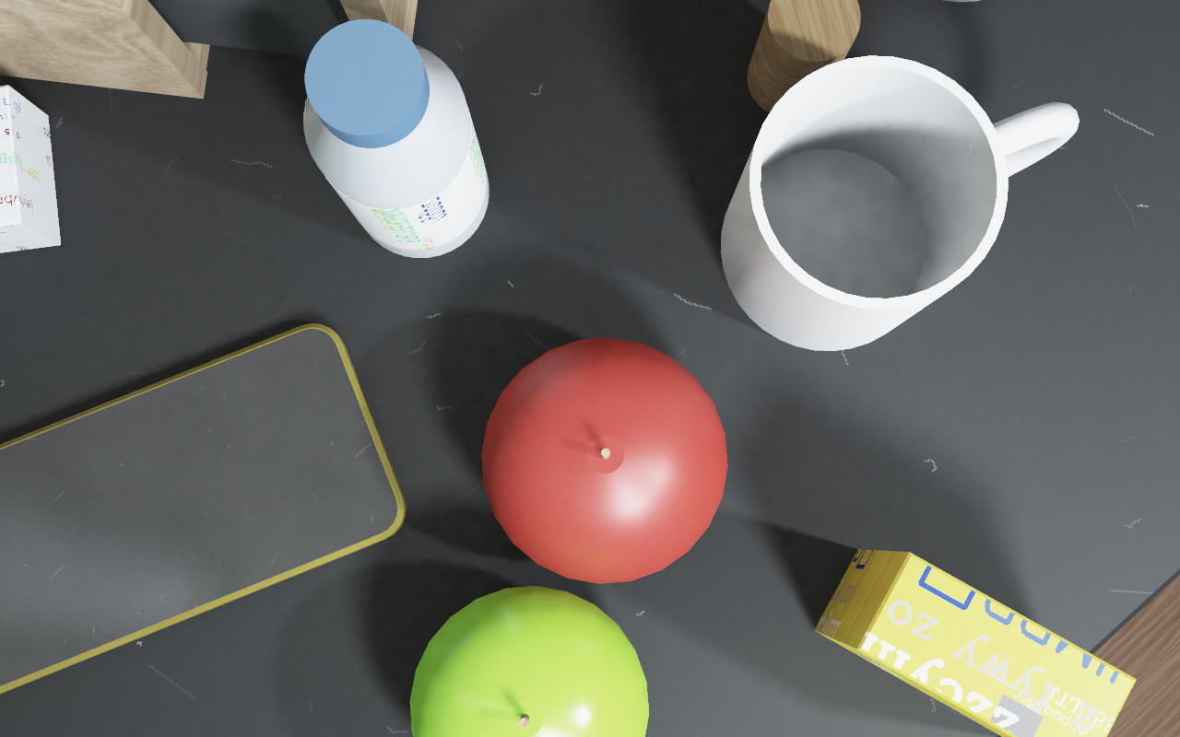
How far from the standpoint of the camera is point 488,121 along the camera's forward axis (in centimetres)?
52.6

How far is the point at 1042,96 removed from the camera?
52.7 cm

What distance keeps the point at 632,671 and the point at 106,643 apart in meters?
0.171

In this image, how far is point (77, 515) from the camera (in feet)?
1.654

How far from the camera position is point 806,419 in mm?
515

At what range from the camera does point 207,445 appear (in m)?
0.507

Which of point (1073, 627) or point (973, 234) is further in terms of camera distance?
point (1073, 627)

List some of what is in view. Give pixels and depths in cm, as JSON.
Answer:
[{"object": "box", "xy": [971, 649], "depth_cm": 42.4}, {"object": "cylinder", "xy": [799, 44], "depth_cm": 46.4}]

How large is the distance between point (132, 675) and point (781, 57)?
28.4 centimetres

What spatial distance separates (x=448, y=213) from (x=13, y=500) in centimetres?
17.2

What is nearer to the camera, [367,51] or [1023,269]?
[367,51]

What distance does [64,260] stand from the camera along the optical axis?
0.521m

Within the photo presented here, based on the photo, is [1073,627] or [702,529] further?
[1073,627]

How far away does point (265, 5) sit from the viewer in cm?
47.1

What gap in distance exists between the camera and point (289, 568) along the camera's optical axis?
0.502 metres

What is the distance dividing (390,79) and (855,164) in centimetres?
18.8

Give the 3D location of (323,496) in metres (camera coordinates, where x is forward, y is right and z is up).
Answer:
(0.505, -0.086, -0.041)

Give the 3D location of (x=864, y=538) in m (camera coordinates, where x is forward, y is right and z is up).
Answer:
(0.511, 0.089, -0.055)
